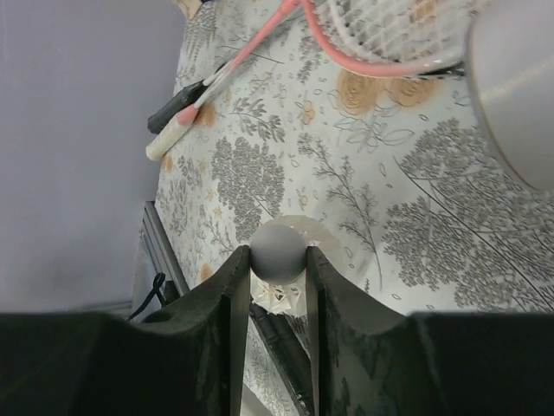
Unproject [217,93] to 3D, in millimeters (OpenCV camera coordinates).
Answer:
(-73, -138, 395)

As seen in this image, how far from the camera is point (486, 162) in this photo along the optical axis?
15.5 centimetres

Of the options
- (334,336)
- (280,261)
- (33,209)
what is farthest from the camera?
(33,209)

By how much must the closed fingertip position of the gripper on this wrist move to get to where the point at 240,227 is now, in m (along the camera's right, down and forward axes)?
(-0.040, -0.003, 0.203)

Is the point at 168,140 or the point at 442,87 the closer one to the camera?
the point at 442,87

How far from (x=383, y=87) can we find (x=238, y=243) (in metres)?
0.216

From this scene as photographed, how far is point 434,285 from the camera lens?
177 millimetres

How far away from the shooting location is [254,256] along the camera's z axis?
0.143 m

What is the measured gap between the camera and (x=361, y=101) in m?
0.216

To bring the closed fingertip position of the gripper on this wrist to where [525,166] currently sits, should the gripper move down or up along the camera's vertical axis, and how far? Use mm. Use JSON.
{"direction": "up", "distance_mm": 32}

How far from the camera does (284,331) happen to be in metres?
0.258

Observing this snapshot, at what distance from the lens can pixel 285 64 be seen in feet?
0.933

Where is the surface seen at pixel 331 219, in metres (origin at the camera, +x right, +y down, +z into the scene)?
(0.036, 0.006, 0.241)

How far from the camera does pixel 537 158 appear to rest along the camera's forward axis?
3.66 inches

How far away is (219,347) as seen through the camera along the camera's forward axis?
7.0 cm

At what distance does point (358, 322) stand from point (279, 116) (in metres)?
0.248

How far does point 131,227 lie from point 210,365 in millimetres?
695

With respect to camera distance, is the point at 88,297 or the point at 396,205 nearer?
the point at 396,205

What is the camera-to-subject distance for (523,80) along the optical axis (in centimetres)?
8.7

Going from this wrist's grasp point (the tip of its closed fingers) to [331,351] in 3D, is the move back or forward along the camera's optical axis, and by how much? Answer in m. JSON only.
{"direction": "back", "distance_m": 0.082}

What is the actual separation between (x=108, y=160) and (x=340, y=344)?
62.8 cm

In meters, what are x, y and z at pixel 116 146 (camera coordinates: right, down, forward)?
(-0.284, -0.114, 0.584)

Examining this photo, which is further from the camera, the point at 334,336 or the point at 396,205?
the point at 396,205

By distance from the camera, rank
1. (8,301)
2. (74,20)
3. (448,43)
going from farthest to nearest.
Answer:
1. (8,301)
2. (74,20)
3. (448,43)

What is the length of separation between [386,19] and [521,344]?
21.3 centimetres

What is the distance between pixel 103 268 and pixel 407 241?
0.699 metres

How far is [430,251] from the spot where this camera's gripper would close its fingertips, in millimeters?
86
